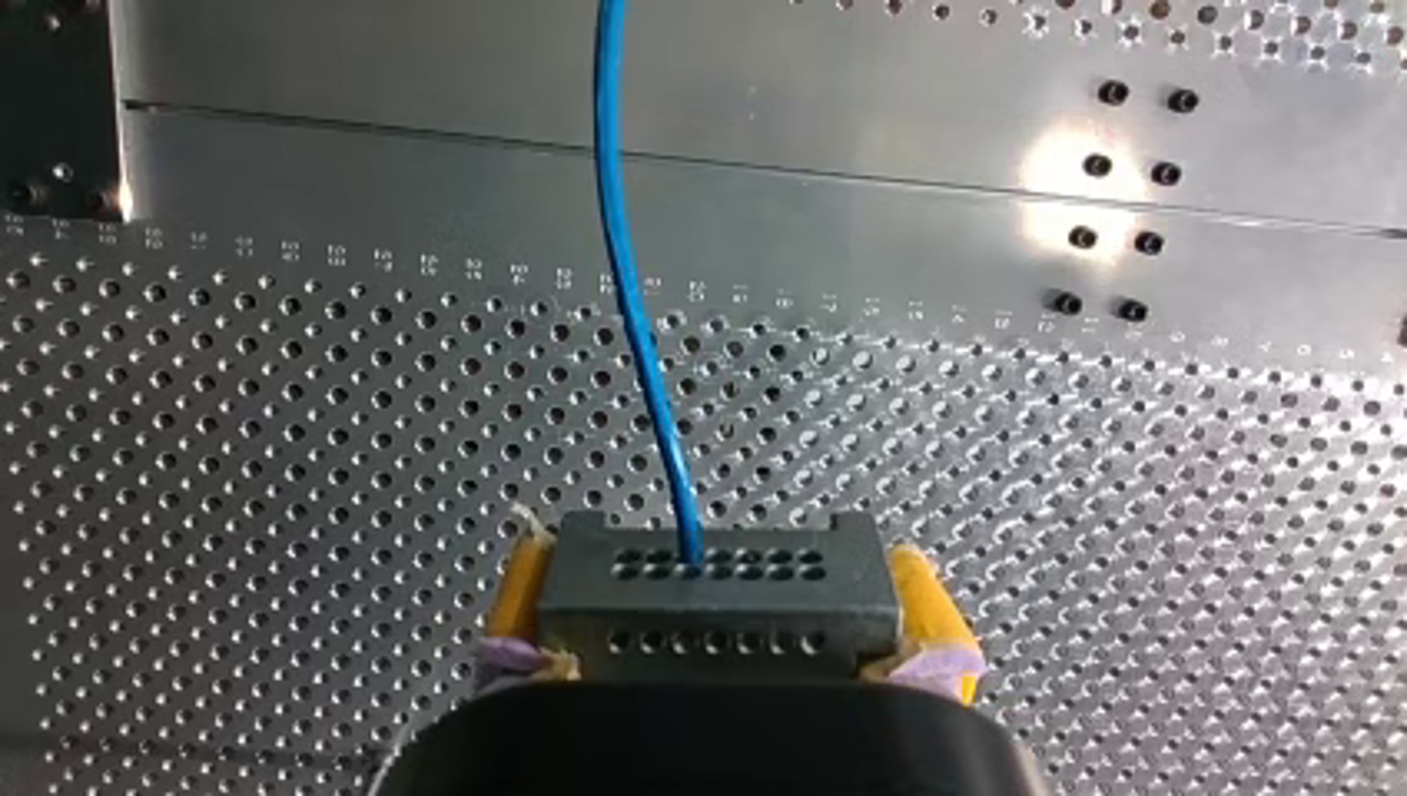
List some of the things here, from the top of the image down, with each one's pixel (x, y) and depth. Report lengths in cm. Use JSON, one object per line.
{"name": "black metal plate", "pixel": [58, 87], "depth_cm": 39.7}
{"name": "black screw", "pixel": [24, 197], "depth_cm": 40.8}
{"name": "black screw", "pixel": [97, 200], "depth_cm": 40.9}
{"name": "black screw", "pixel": [1063, 303], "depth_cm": 43.1}

